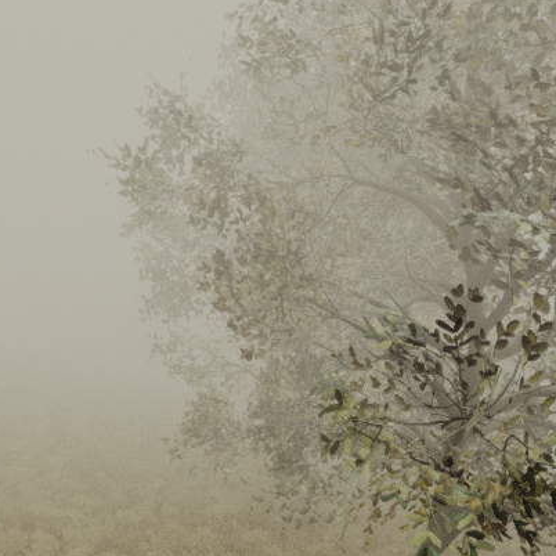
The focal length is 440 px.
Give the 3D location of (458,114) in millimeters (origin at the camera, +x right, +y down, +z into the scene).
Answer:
(1906, -1705, 4543)

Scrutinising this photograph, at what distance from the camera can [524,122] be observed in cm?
589

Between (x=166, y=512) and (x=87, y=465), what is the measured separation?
406 centimetres

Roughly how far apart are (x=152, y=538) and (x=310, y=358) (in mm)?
5627

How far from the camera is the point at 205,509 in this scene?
39.4 ft

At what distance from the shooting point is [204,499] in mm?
13087

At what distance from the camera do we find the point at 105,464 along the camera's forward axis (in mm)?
14895

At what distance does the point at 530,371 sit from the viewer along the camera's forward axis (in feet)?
80.9

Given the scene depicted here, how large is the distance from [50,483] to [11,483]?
89 centimetres

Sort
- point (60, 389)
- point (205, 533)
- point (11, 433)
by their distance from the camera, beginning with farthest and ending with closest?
point (60, 389)
point (11, 433)
point (205, 533)

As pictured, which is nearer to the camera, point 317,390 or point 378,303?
point 317,390

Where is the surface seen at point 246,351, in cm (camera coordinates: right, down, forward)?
(-48, 123, 730)

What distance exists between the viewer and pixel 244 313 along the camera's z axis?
299 inches

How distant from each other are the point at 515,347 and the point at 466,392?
5.33 m

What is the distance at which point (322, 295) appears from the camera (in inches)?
327

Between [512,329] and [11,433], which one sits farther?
[11,433]

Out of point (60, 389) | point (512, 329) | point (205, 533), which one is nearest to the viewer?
point (512, 329)

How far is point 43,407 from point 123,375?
21574mm

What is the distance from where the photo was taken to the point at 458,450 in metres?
3.99

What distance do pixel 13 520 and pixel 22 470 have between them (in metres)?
2.91

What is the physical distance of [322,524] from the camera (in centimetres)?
1327
